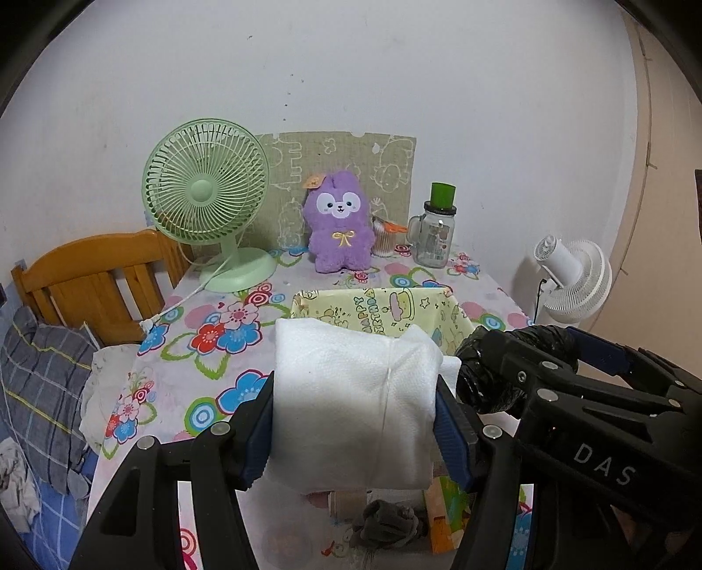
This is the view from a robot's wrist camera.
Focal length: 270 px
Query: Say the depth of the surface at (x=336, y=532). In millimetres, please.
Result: Its depth is about 181 mm.
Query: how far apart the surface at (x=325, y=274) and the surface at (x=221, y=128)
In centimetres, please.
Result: Approximately 34.6 cm.
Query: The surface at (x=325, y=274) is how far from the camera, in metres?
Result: Roughly 0.546 m.
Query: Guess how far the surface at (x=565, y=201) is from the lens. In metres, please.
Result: Its depth is about 0.677 m.
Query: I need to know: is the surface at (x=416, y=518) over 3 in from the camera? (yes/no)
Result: yes
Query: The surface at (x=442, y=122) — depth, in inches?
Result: About 20.2 in from the camera.
